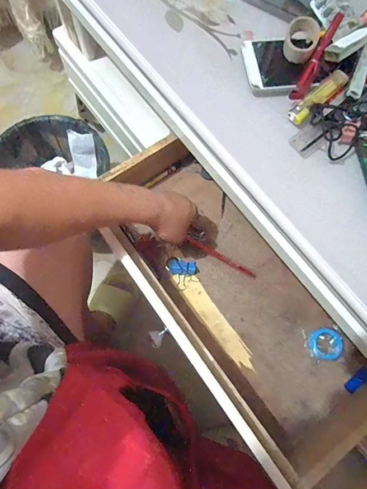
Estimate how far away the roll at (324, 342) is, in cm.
48.2
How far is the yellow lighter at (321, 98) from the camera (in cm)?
37.1
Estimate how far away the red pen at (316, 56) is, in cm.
37.9
